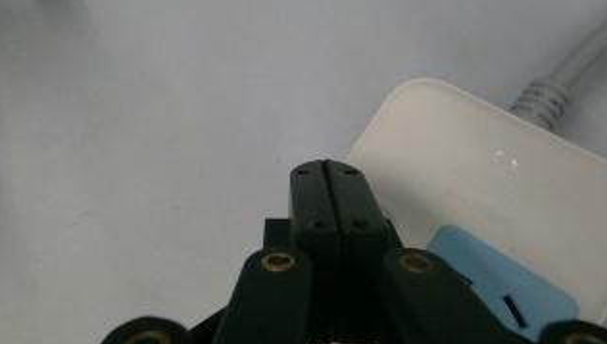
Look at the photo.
Nearer to camera: point [260, 266], or point [8, 193]?
(a) point [8, 193]
(b) point [260, 266]

b

Estimate the camera's range to point [89, 66].
(a) 18.9 centimeters
(b) 49.3 centimeters
(c) 30.5 centimeters
(d) 79.7 centimeters

a

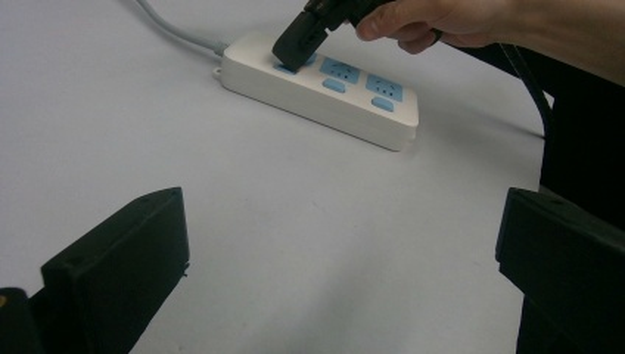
Nearer to camera: point [500, 275], or point [295, 250]?
(a) point [295, 250]
(b) point [500, 275]

a

Estimate the camera's range to point [354, 245].
(a) 18.6 centimeters
(b) 80.7 centimeters
(c) 9.0 centimeters
(d) 38.8 centimeters

a

